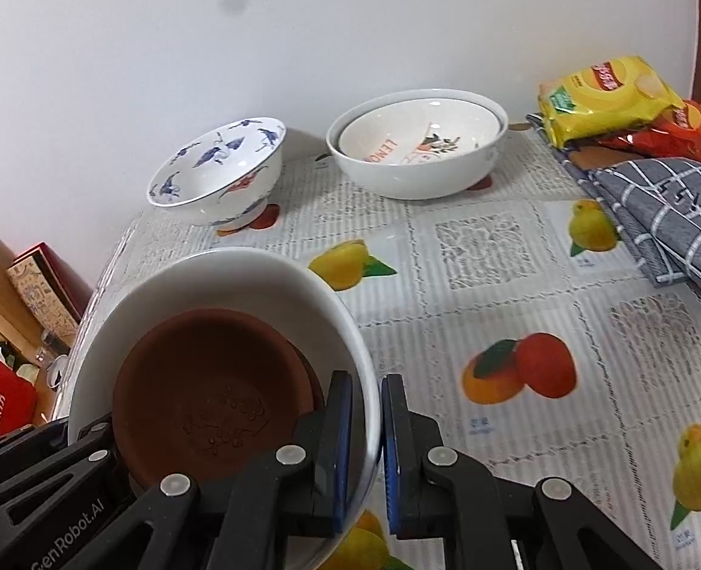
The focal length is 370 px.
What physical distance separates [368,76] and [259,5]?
173 mm

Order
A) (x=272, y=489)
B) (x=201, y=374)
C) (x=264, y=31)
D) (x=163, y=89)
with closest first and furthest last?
1. (x=272, y=489)
2. (x=201, y=374)
3. (x=264, y=31)
4. (x=163, y=89)

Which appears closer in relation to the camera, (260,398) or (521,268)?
(260,398)

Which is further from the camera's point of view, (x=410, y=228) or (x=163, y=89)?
(x=163, y=89)

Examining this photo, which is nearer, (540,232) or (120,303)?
(120,303)

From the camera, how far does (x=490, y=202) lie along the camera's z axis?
34.8 cm

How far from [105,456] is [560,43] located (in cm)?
59.7

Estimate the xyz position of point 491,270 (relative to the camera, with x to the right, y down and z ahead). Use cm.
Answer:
(12.0, -1.3, 30.1)

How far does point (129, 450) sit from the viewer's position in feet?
0.32

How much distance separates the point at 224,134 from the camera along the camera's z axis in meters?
0.46

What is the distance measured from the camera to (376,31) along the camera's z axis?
1.262ft

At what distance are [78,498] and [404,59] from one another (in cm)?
50.6

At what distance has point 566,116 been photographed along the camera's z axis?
346mm

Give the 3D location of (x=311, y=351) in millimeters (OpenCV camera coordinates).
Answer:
(-14, 24, 132)

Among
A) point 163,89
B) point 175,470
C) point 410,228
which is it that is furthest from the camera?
point 163,89

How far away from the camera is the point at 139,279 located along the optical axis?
416 mm

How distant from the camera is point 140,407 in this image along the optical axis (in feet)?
0.36

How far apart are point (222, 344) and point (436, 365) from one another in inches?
6.77

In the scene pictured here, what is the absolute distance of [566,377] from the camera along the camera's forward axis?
0.22 meters

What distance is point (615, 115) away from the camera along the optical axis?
312mm

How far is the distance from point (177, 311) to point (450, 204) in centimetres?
29.6

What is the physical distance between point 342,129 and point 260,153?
0.389 feet

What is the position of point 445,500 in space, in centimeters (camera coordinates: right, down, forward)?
(1.9, 4.4, 6.6)
